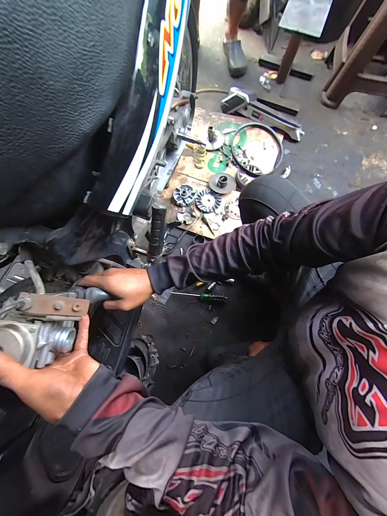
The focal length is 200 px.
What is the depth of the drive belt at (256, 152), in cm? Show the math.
Endpoints: (255, 122), (255, 177)
Real size ≈ 24.9 cm
Size in pixels = 177 − 122 = 55 px
Distance = focal length × real size / size in pixels = 200 × 24.9 / 55 = 90.5 cm
